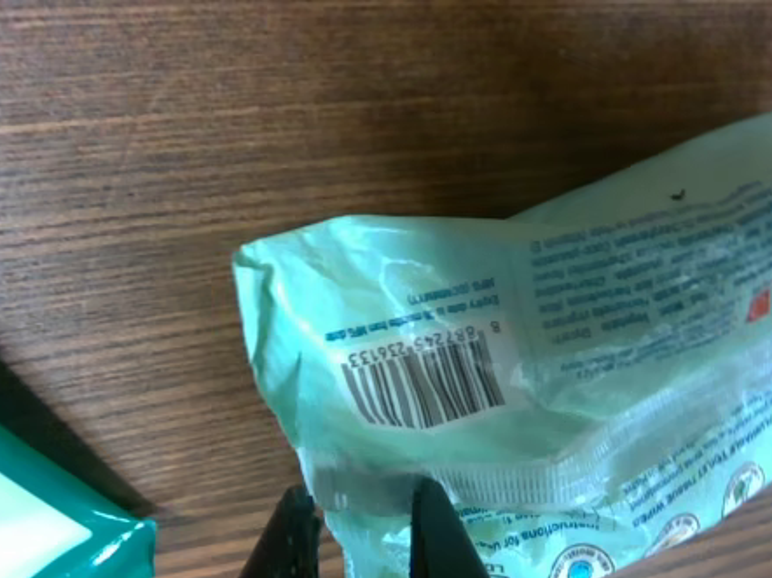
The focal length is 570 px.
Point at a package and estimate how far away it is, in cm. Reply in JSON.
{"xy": [585, 358], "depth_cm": 9.1}
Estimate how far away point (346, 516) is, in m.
0.09
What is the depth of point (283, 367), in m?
0.09
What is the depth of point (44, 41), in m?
0.08
